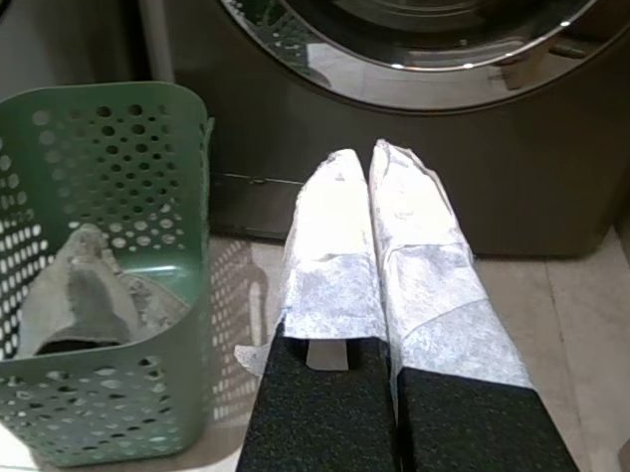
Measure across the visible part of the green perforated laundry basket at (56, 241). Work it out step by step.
Physical span ≈ 44.7 cm
Edge pixels: (54, 464), (59, 87)
Span in pixels = √((59 − 54)² + (464 − 87)²) = 377 px
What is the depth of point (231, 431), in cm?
81.5
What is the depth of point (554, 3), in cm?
71.5
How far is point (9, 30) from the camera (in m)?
0.81
